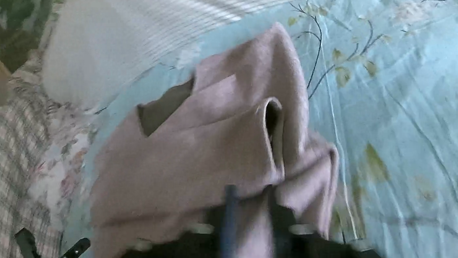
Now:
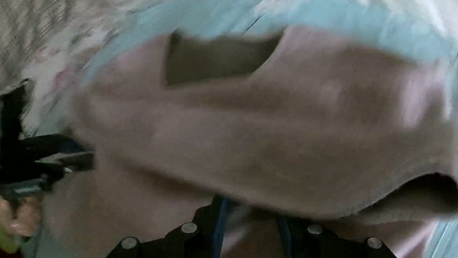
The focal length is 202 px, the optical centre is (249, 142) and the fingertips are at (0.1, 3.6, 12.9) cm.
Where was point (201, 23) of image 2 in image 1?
[151, 92]
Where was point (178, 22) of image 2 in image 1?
[136, 100]
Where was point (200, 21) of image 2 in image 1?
[150, 91]
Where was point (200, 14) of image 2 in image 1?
[148, 87]
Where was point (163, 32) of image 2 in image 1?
[129, 111]
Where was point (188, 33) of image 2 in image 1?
[145, 103]
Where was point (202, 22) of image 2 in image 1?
[151, 91]
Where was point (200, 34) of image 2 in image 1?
[153, 99]
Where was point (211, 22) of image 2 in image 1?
[157, 88]
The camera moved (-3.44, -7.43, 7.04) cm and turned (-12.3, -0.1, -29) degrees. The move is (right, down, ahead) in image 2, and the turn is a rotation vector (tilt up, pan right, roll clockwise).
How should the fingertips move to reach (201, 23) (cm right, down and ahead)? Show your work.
In image 1: (151, 92)
Lens distortion: too large to triangulate
Estimated depth ≈ 21.3 cm
Right of the camera ≈ -6.0 cm
Down from the camera ≈ -14.6 cm
From the fingertips = (right, down, depth) - fingertips = (-6.0, -14.6, 21.3) - (0.1, 3.6, 12.9) = (-6.1, -18.2, 8.4) cm
Between the fingers? no
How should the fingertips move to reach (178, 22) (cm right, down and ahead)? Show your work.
In image 1: (136, 100)
Lens distortion: too large to triangulate
Estimated depth ≈ 23.5 cm
Right of the camera ≈ -9.9 cm
Down from the camera ≈ -16.8 cm
From the fingertips = (right, down, depth) - fingertips = (-9.9, -16.8, 23.5) - (0.1, 3.6, 12.9) = (-10.0, -20.4, 10.6) cm
Between the fingers? no
